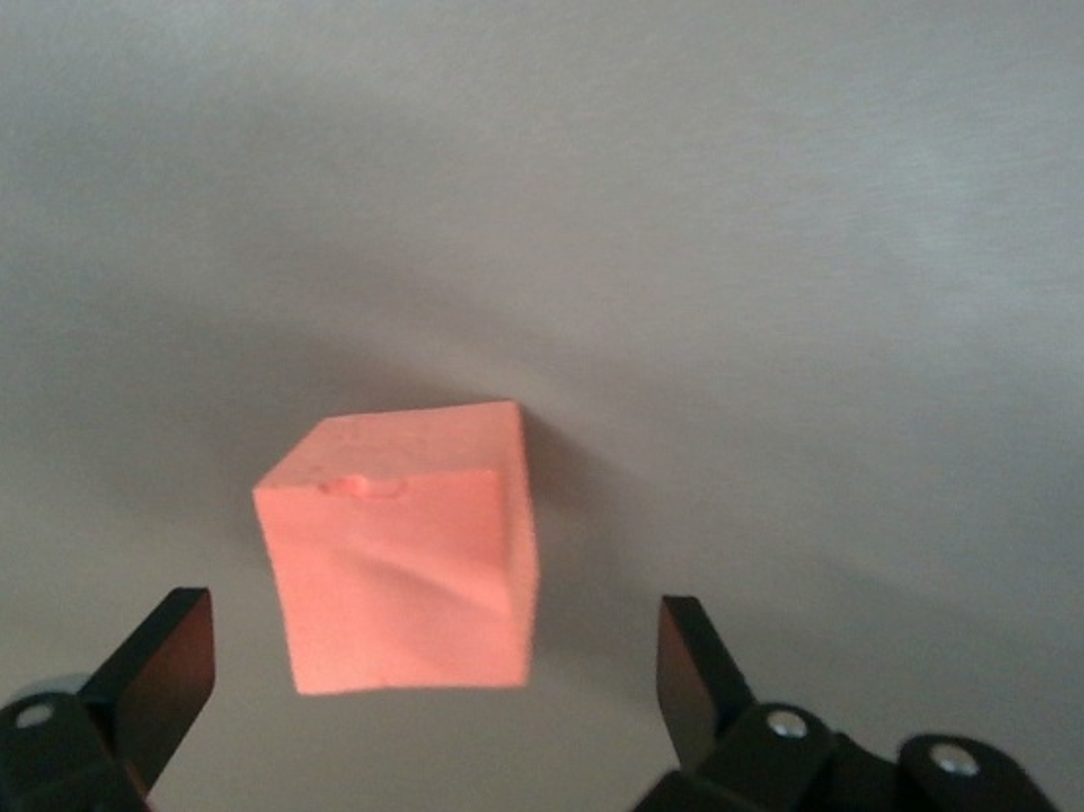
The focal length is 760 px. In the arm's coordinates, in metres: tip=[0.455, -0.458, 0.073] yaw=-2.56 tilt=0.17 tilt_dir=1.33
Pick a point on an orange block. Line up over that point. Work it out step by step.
Orange block: pixel (397, 524)
Where the gripper would land: (454, 583)
Gap right in the image ≈ -0.013 m
Gap up in the image ≈ 0.015 m
Image right, in the arm's axes = (cos(yaw), sin(yaw)) = (cos(-2.56), sin(-2.56)) = (-0.836, -0.549)
Image up, in the arm's axes = (-sin(yaw), cos(yaw)) = (0.549, -0.836)
Move = gap right · image right + gap up · image up = -0.013 · (-0.836, -0.549) + 0.015 · (0.549, -0.836) = (0.019, -0.005) m
New position = tip + move = (0.455, -0.458) + (0.019, -0.005) = (0.474, -0.463) m
Length of the move = √(0.019² + (-0.005)²) = 0.01965 m
Lined up already (within 0.02 m)? 0.01965 < 0.02, so yes
